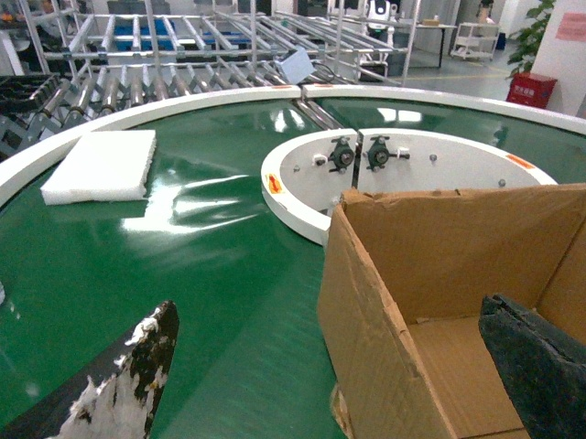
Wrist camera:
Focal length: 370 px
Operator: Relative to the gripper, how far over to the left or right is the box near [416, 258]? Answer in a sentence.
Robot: To be in line with the box near [416, 258], the fingertips should slide 12.4 centimetres to the right.
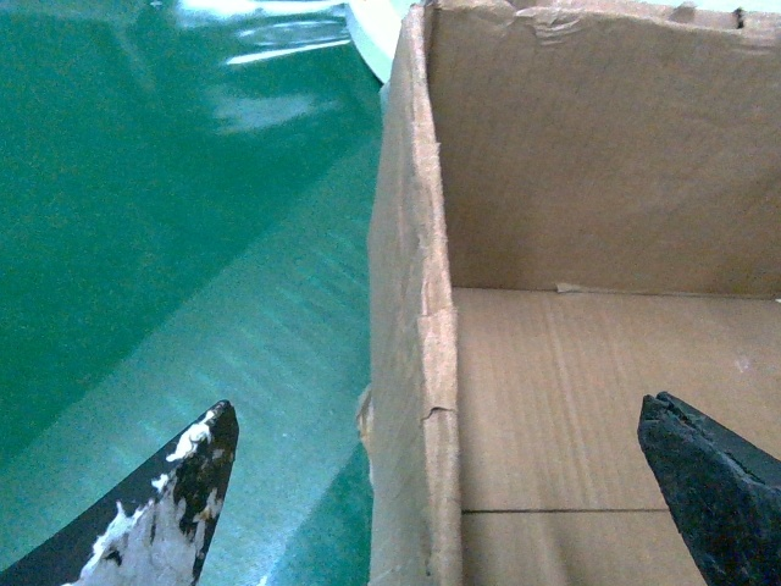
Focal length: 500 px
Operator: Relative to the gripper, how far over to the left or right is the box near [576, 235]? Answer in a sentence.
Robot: To be in line with the box near [576, 235], the fingertips should slide 10.0 centimetres to the right.
